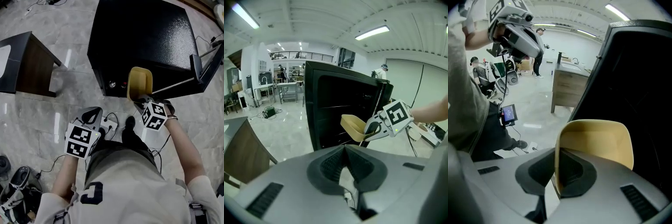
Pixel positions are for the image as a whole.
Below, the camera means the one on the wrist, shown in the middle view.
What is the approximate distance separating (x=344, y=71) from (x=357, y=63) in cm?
485.4

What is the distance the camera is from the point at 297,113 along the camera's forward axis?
1.950 m

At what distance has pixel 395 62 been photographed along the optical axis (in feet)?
6.138

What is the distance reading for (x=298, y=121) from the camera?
5.255ft

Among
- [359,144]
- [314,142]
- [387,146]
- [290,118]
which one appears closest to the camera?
[314,142]

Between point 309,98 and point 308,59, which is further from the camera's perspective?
point 308,59

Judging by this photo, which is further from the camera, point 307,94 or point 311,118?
point 311,118

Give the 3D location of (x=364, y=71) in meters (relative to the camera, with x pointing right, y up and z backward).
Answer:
(1.642, 2.432, -3.385)

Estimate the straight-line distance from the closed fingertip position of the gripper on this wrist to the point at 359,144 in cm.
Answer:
50.7

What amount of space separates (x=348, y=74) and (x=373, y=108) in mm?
272

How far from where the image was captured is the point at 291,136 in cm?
116.1

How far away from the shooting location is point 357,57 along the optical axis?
3519 millimetres

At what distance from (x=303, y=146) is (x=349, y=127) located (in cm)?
111.1

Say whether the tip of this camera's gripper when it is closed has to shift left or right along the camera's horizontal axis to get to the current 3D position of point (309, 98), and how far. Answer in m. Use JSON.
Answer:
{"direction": "left", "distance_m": 0.096}

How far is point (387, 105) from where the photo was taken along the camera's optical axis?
0.169 m

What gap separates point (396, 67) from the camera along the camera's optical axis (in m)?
1.876

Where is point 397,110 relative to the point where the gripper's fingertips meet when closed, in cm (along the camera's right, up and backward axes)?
(15.0, 5.7, -3.2)

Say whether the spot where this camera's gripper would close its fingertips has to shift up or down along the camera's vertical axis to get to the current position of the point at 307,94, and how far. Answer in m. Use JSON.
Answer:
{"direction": "up", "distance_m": 0.102}

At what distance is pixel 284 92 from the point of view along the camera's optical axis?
2.499 m

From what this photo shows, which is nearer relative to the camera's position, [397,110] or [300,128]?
[397,110]

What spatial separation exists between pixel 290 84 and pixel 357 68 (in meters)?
3.945

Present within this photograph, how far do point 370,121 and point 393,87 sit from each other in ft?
0.780

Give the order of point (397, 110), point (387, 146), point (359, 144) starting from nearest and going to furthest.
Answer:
1. point (397, 110)
2. point (359, 144)
3. point (387, 146)

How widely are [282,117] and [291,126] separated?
1.888 ft

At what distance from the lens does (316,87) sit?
176mm

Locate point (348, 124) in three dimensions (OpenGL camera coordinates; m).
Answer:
(0.050, -0.055, -0.272)

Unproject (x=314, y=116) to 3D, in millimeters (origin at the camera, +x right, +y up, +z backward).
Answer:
(-70, -13, -211)
